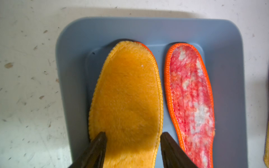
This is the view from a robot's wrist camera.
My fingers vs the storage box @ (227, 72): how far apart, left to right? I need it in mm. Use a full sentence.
The lateral offset of the storage box @ (227, 72) from the gripper fingertips is 115 mm right.
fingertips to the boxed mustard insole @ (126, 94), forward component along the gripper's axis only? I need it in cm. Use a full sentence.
The fingertips would draw level with the boxed mustard insole @ (126, 94) after a forward move of 2.5 cm.
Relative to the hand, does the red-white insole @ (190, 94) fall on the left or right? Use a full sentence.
To line up with the red-white insole @ (190, 94), the gripper must shift right.
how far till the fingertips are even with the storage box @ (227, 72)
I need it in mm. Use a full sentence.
Along the tool axis, the storage box @ (227, 72) sits beyond the tool tip by 46 mm.
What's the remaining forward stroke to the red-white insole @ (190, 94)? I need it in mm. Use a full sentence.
The red-white insole @ (190, 94) lies ahead of the gripper tips, along the gripper axis, by 41 mm.
